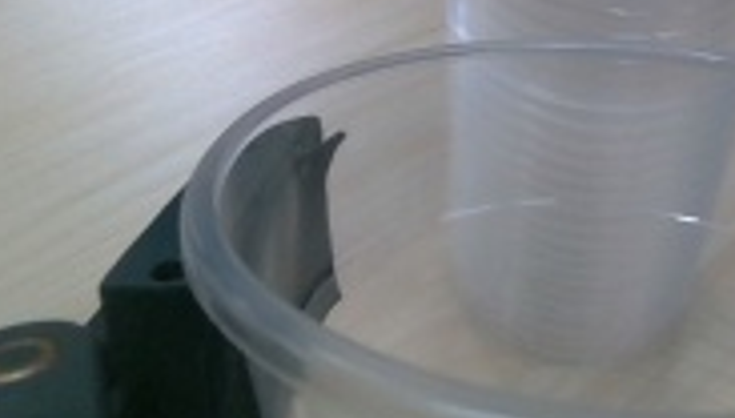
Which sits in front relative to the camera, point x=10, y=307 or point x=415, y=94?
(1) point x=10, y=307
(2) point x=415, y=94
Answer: (2) point x=415, y=94
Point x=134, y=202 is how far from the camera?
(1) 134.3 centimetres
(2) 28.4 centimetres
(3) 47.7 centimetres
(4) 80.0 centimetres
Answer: (2) 28.4 centimetres
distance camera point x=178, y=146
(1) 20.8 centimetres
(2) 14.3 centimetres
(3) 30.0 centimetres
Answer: (3) 30.0 centimetres
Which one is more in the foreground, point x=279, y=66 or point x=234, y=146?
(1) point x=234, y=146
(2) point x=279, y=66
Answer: (1) point x=234, y=146
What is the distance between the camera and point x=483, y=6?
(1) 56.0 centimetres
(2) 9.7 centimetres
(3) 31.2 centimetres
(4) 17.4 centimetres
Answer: (4) 17.4 centimetres
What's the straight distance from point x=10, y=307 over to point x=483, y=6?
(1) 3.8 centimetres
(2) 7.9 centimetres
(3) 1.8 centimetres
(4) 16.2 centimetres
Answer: (4) 16.2 centimetres
